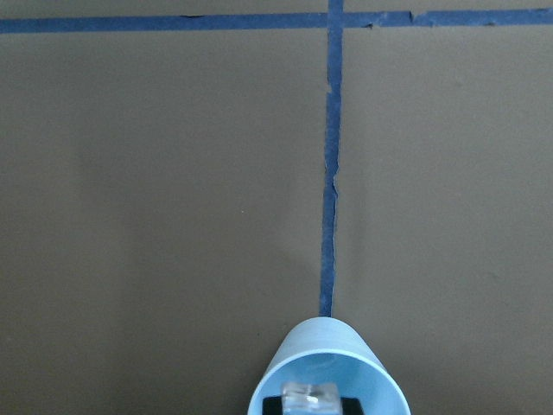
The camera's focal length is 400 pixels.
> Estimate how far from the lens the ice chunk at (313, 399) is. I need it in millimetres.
150
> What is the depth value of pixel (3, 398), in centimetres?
28.9
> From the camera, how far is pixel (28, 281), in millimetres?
284
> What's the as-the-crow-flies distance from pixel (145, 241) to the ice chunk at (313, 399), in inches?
6.7
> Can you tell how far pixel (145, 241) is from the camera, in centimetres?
27.6
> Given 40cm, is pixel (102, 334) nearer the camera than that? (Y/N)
Y
